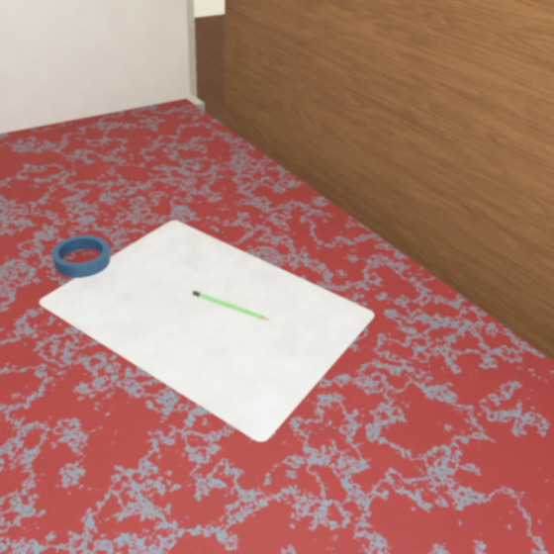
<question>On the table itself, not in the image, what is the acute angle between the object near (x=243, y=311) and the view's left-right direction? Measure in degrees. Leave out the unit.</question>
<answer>25</answer>
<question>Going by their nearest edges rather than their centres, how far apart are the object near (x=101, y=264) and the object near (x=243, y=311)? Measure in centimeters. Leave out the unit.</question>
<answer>17</answer>
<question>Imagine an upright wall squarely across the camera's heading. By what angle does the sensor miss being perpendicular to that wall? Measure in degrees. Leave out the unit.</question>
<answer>52</answer>
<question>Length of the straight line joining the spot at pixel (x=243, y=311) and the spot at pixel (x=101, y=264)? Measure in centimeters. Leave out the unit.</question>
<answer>27</answer>
